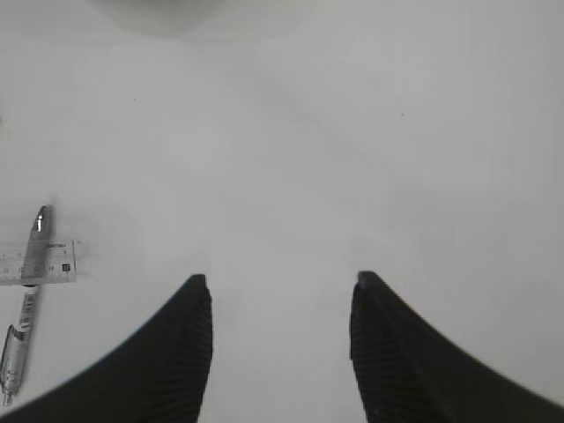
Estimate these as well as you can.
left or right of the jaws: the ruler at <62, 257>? From what I can see, left.
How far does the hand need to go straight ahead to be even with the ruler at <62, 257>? About 15 centimetres.
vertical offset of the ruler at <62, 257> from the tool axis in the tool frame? Move the gripper 9 centimetres down.
